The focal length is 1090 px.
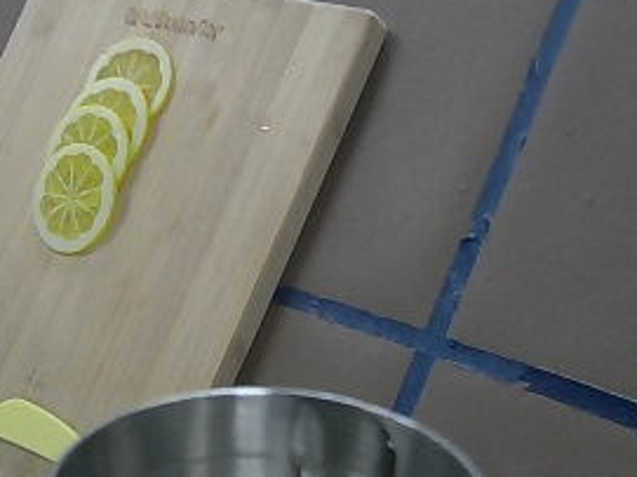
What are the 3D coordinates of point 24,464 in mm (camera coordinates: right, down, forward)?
(-148, 115, 538)

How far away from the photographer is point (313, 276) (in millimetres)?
523

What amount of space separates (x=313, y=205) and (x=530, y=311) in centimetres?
12.0

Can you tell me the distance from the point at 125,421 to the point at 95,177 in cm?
36.1

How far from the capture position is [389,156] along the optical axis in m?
0.528

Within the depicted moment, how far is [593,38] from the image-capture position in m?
0.504

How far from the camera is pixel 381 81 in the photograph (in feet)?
1.786

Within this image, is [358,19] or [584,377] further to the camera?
[358,19]

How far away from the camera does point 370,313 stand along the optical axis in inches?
19.83

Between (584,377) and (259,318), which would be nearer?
(584,377)

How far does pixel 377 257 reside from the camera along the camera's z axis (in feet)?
1.682

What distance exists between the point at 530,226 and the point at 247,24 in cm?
18.8

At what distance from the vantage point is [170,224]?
0.551 metres

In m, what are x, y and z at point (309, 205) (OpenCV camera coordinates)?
(-0.005, -0.016, 0.533)

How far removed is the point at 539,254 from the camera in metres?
0.480

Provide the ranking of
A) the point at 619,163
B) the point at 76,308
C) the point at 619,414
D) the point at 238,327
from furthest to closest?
the point at 76,308, the point at 238,327, the point at 619,163, the point at 619,414

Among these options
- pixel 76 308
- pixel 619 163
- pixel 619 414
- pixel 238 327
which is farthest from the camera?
pixel 76 308

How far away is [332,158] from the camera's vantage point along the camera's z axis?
1.776 feet

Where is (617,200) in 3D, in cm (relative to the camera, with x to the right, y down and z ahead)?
(12.2, -1.5, 47.4)

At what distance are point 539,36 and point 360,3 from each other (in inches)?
3.81

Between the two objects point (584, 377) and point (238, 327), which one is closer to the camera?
point (584, 377)

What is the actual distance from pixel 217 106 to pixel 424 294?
0.152 meters

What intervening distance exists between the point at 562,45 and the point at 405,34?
78 millimetres
